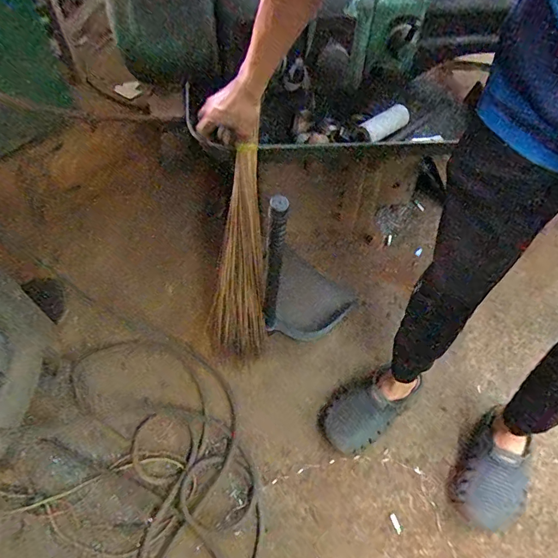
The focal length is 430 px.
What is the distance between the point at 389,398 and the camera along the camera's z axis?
964 millimetres

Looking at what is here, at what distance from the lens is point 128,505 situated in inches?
36.12

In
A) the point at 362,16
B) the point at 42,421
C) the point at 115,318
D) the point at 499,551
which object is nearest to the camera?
the point at 362,16

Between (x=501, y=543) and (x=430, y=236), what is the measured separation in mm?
797

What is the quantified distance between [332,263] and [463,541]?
2.308ft

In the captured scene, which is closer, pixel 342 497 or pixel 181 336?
pixel 342 497

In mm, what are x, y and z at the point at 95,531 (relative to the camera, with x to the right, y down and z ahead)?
(-382, 526, 894)

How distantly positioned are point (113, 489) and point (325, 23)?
1012 millimetres

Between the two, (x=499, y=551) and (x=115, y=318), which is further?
(x=115, y=318)

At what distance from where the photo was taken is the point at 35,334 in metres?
0.939

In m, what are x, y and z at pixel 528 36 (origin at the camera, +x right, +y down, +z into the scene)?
(0.246, -0.239, 0.424)

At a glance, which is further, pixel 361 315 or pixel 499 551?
pixel 361 315

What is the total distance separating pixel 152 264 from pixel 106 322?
184 mm

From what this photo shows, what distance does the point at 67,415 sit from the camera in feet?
3.237

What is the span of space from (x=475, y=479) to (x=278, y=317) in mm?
554

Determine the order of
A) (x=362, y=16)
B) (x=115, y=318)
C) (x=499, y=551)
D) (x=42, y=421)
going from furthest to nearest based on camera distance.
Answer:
(x=115, y=318), (x=42, y=421), (x=499, y=551), (x=362, y=16)

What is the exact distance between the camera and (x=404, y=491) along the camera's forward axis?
3.070ft

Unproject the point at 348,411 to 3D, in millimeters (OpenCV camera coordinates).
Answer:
(153, 292, 946)

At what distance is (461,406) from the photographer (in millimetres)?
1026

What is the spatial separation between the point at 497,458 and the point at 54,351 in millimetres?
1006

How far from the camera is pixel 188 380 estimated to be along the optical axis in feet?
3.349

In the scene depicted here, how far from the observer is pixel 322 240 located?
114.8 centimetres

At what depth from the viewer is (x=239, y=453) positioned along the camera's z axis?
964 mm
